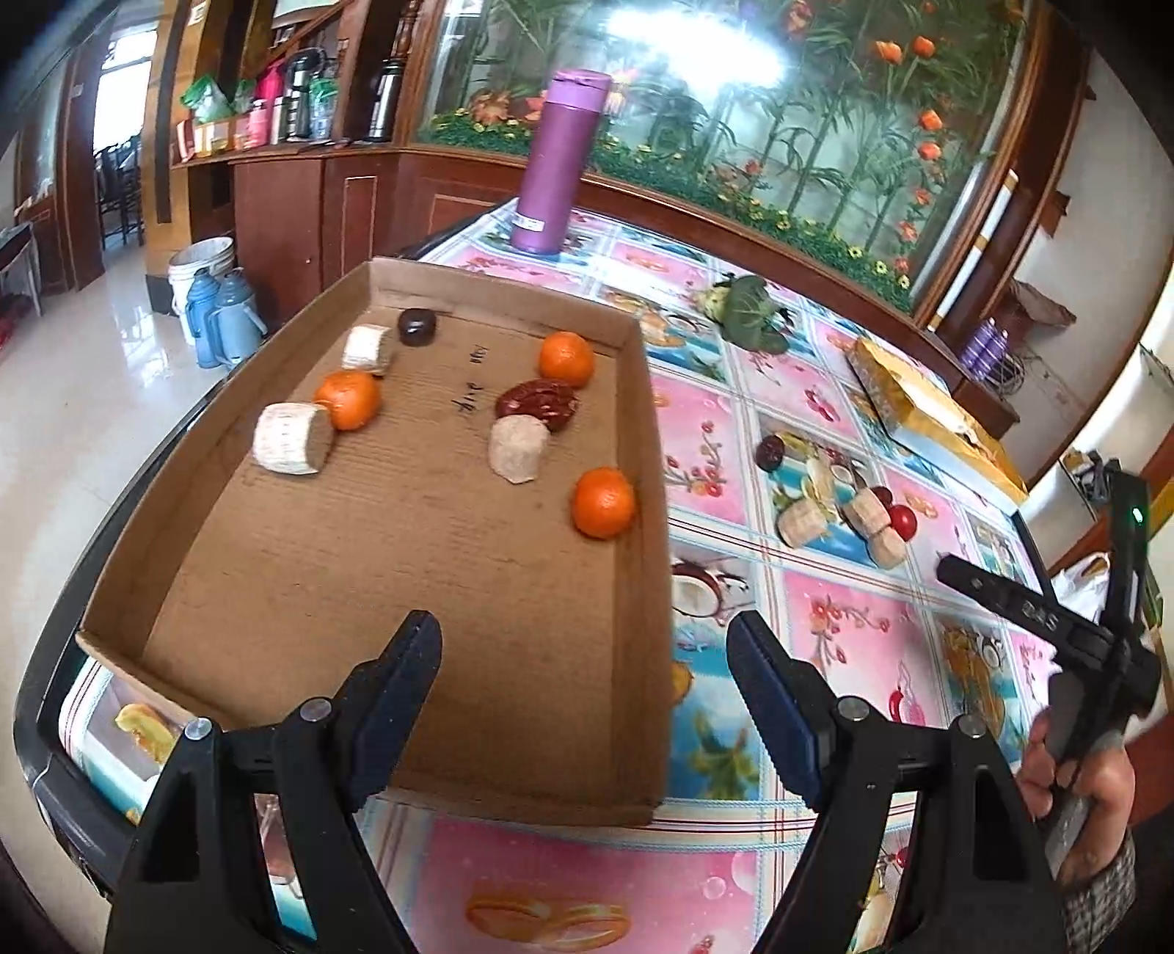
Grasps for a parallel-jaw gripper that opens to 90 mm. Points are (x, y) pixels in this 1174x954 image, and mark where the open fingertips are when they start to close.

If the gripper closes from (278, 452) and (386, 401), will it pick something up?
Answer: No

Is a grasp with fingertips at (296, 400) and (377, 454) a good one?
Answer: Yes

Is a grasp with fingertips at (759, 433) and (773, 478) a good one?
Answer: Yes

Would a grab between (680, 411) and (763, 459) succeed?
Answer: No

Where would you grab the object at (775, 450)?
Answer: [[745, 438], [792, 475]]

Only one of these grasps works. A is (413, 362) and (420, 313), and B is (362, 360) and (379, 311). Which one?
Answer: A

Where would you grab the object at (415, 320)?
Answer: [[390, 318], [453, 346]]

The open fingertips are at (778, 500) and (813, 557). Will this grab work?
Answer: Yes

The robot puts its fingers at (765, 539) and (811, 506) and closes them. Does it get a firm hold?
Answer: Yes

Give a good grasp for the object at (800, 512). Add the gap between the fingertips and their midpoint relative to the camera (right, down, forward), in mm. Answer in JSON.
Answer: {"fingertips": [[770, 502], [822, 556]], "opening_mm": 46, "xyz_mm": [126, 21, 248]}

